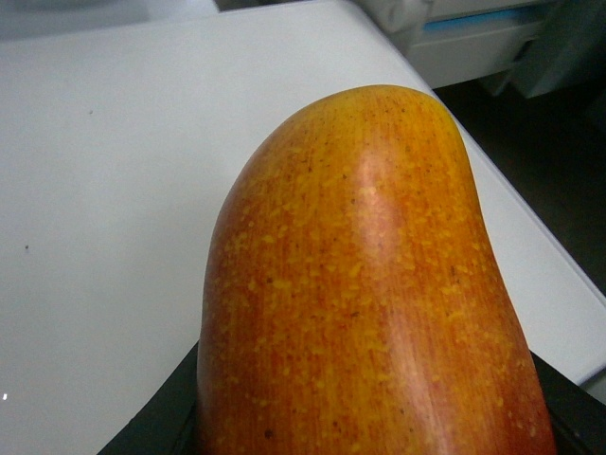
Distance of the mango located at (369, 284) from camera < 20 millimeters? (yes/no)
No.
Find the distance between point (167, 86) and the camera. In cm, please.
~20.4 centimeters.
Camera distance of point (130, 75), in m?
~0.205 meters.
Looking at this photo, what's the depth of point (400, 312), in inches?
~2.1 inches.
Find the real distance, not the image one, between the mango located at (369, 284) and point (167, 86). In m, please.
~0.193 meters.
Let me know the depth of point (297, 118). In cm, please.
~7.3 centimeters.
